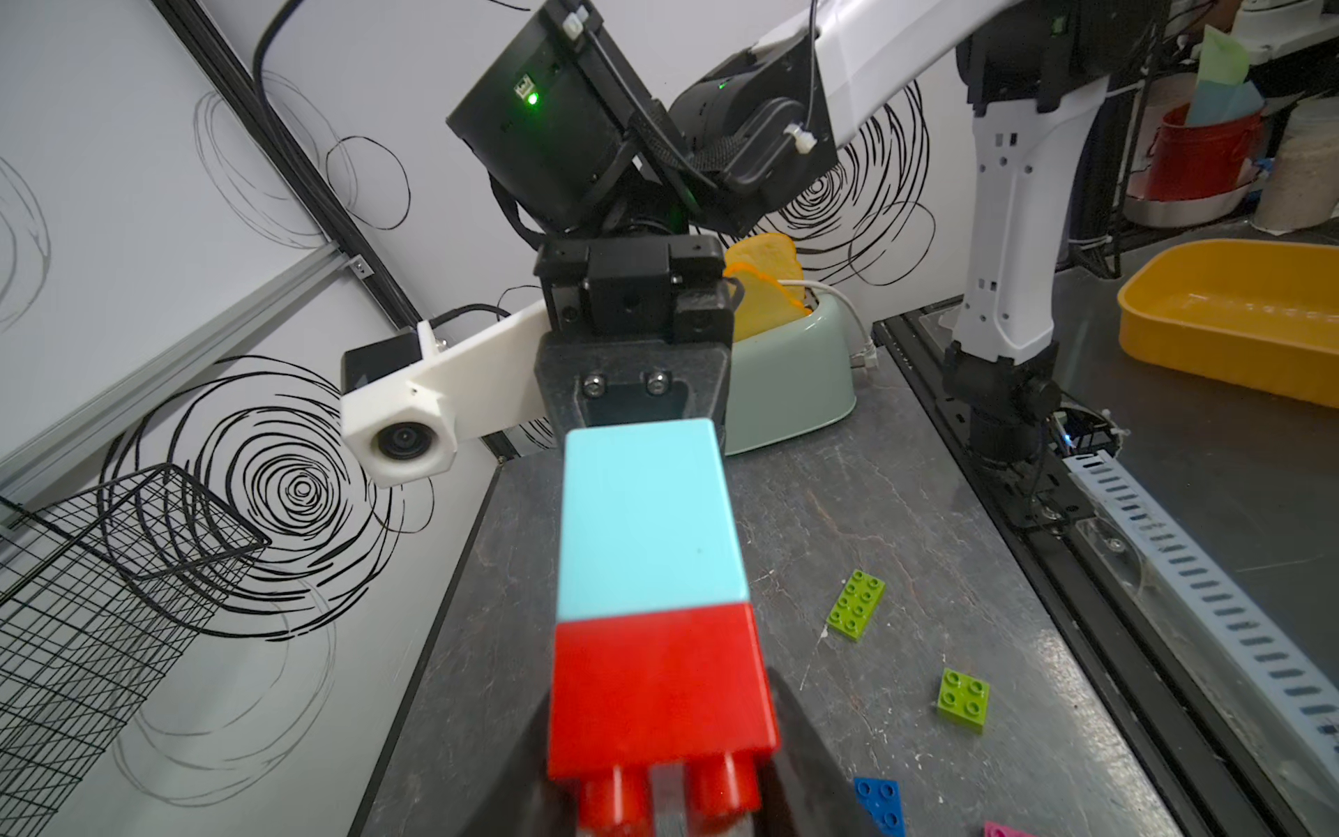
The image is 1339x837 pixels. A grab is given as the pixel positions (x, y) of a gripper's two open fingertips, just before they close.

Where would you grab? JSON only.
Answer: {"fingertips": [[927, 688], [1001, 719]]}

